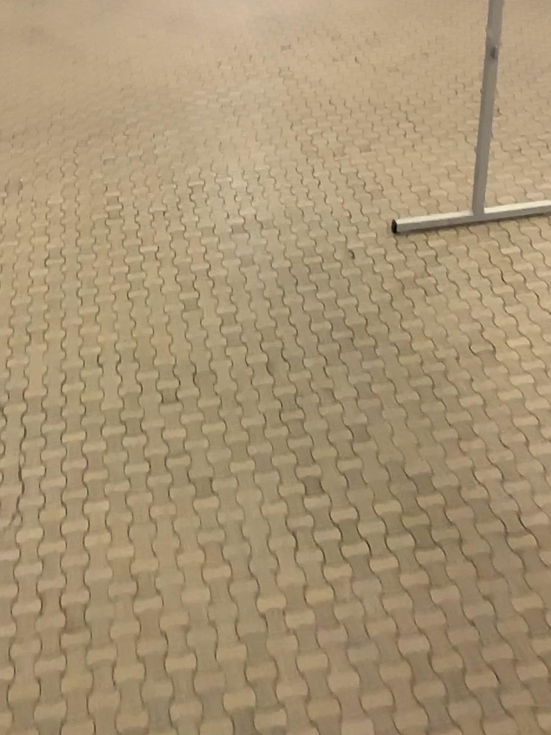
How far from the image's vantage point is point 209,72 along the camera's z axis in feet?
11.1

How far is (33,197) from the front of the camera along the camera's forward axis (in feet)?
8.90

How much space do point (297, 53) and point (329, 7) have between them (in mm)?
509

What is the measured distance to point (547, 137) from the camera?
2.84 metres

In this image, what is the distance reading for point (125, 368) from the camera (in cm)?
209

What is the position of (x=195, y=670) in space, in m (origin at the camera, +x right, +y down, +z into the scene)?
(-0.12, 0.46, 1.51)

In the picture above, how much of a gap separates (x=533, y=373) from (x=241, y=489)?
0.66 meters

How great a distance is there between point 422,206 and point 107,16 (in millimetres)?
1956

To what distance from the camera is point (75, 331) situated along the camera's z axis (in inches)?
86.9

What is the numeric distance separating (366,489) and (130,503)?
0.43 meters

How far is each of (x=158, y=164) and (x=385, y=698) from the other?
5.94ft

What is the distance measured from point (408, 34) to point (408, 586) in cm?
254

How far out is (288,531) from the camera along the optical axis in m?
1.72

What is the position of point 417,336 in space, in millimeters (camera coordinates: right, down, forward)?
(307, -67, 2127)

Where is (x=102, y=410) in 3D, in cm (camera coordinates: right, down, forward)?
(-35, 9, 199)

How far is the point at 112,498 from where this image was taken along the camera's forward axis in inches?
70.9

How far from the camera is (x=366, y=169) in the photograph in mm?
2754

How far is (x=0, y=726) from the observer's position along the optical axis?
1.46m
